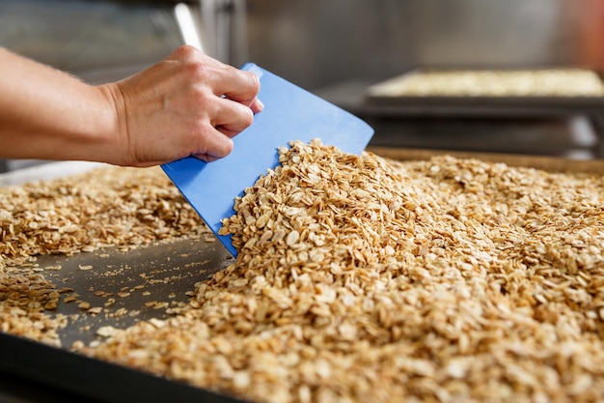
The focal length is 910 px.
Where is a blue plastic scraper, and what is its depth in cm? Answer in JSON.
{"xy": [262, 147], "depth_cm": 80.7}
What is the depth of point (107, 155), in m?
0.719
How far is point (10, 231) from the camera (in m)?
0.826
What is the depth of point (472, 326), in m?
0.606
